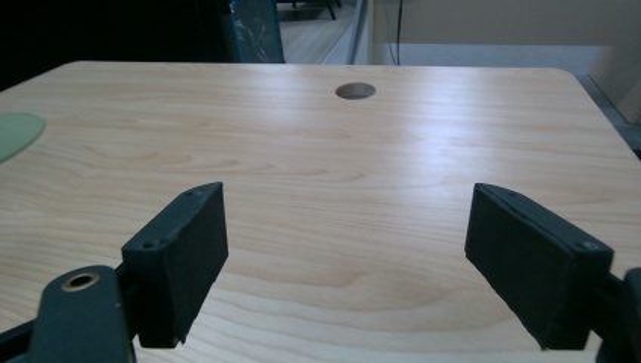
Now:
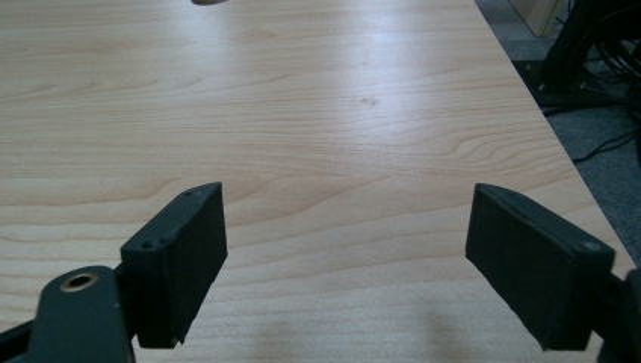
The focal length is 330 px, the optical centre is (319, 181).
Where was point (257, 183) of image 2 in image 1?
[439, 291]
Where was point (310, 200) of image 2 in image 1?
[492, 318]
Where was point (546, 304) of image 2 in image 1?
on the gripper
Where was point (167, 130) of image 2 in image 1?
[344, 222]
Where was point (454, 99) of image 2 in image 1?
[615, 233]
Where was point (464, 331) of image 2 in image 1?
out of view
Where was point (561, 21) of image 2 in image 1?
out of view
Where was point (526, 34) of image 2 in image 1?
[620, 120]
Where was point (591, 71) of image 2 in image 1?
out of view
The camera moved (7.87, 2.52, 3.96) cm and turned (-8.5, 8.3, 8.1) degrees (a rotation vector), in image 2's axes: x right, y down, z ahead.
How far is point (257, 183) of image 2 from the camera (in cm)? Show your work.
Match in image 1: (439, 291)
Lens distortion: small
Without the rotation = (439, 291) rotated by (8.5, -8.3, -8.1) degrees = (394, 222)
Parallax in x = 394 - 257 = 137 px
Pixels from centre = 394 - 319 = 75 px
Depth = (focal length * move right - pixels from centre * move ahead) / parallax = (330 * 7.87 - 75 * 3.96) / 137 = (2597.1 - 297) / 137 = 2300.1 / 137 = 16.8 cm
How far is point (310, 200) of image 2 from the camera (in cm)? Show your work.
Match in image 1: (492, 318)
Lens distortion: small
Without the rotation = (492, 318) rotated by (8.5, -8.3, -8.1) degrees = (442, 238)
Parallax in x = 442 - 310 = 132 px
Pixels from centre = 442 - 319 = 123 px
Depth = (focal length * move right - pixels from centre * move ahead) / parallax = (330 * 7.87 - 123 * 3.96) / 132 = (2597.1 - 487.08) / 132 = 2110.02 / 132 = 16.0 cm
